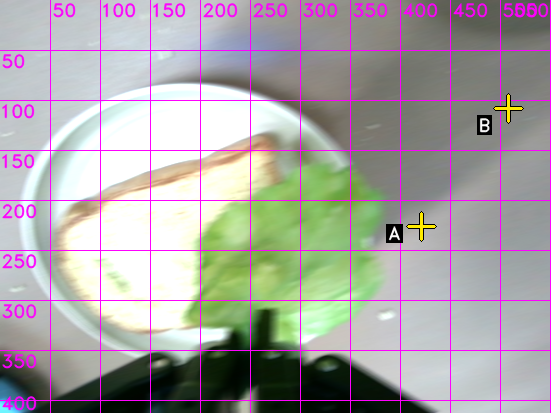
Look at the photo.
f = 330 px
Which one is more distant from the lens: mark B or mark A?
mark A

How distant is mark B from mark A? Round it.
9 cm

